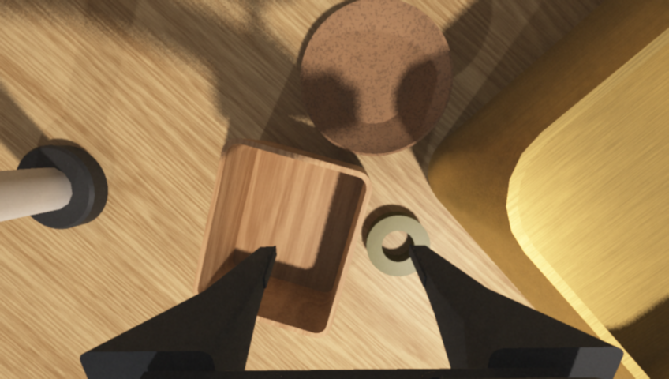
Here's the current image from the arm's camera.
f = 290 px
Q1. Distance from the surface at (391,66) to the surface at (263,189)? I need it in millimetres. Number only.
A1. 175

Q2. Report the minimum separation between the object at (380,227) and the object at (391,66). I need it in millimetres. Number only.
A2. 62

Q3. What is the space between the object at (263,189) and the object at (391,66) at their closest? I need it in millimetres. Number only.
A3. 11

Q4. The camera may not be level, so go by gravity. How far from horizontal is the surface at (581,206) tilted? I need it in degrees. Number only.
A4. 0

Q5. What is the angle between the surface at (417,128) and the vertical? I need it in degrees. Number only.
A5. 45

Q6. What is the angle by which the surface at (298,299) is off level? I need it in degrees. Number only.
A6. 90

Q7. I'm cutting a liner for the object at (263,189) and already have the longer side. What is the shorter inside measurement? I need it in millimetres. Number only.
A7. 114

